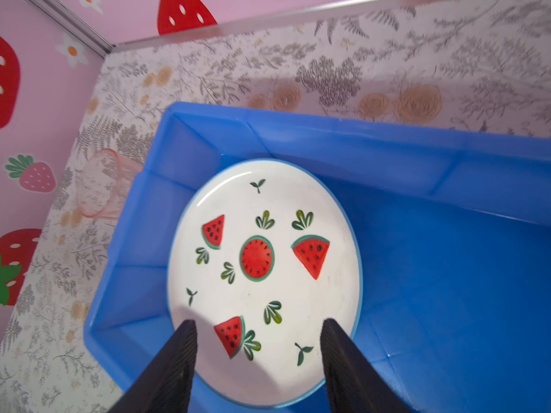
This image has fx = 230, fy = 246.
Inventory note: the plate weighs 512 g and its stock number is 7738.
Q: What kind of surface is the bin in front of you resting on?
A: A pale surface with a floral pattern
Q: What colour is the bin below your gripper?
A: Blue
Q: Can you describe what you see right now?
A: A round white plate with watermelon and leaf designs sits in a blue bin below two dark gripper fingers, with a small pinkish see-through cup off to the left.
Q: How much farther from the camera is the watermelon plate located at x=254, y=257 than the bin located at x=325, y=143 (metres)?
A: 0.047 meters
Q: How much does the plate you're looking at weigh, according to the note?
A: 512 g
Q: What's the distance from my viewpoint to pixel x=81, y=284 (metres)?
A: 0.381 meters
